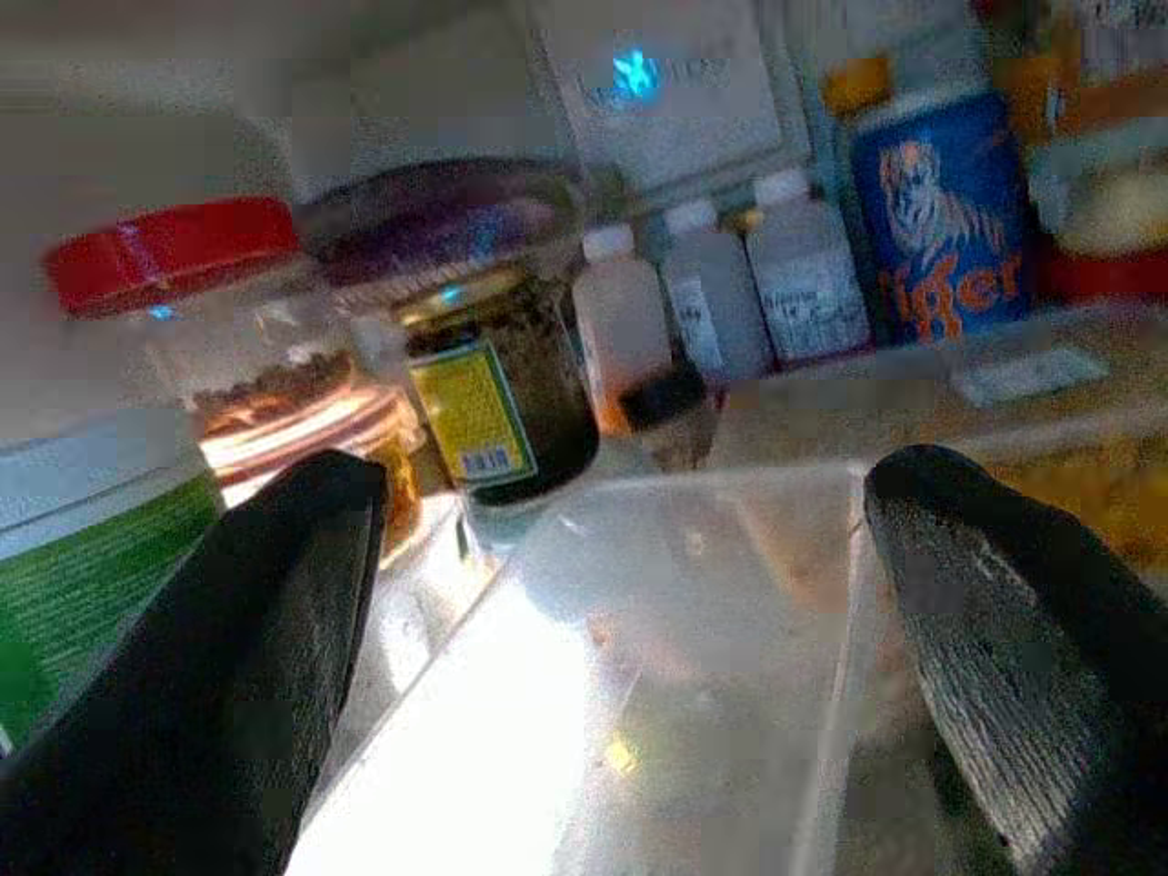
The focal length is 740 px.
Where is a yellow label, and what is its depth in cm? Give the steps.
Location: (491, 395)
Opposite edges: (449, 348), (496, 484)
Size in the image = √((496 - 449)² + (484 - 348)²) = 144 px
Real size ≈ 5.4 cm
Depth = focal length × real size / size in the image = 740 × 5.4 / 144 = 27.8 cm
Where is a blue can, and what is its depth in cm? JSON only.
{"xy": [931, 185], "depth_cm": 29.7}
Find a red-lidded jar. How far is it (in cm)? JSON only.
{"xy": [185, 309], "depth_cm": 27.4}
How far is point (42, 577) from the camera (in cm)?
16.5
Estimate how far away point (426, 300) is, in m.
0.270
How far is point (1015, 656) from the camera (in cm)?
6.8
